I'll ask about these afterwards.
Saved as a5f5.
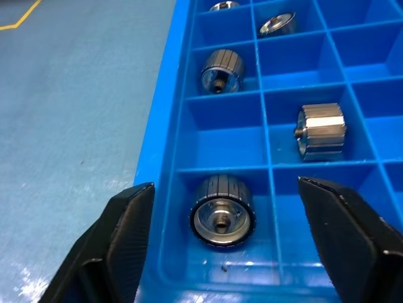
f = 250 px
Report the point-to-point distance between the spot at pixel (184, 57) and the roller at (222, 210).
roughly 0.110 m
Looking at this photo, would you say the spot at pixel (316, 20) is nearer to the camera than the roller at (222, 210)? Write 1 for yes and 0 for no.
0
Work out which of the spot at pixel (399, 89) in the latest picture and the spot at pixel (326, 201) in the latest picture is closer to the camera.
the spot at pixel (326, 201) in the latest picture
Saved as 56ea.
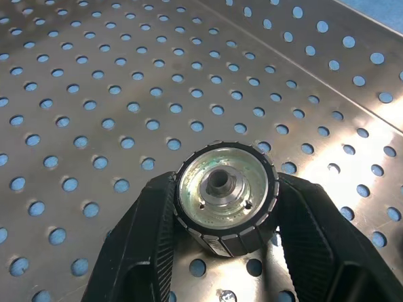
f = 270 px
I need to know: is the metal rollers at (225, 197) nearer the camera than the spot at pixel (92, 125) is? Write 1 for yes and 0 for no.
1
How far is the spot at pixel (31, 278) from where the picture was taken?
It's about 0.098 m away.
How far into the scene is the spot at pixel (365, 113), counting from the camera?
It's 0.145 m away.
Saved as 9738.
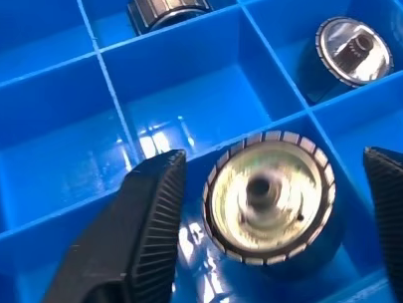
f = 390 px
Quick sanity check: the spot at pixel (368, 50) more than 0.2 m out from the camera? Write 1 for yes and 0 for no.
0
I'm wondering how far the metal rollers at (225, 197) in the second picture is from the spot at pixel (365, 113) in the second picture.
The distance is about 0.105 m.
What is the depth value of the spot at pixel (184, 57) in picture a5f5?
0.175 m.
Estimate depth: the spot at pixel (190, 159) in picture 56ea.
Somewhere near 0.098 m.
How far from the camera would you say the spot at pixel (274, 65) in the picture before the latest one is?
Looks like 0.163 m.
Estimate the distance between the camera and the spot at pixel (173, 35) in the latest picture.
Approximately 0.148 m.
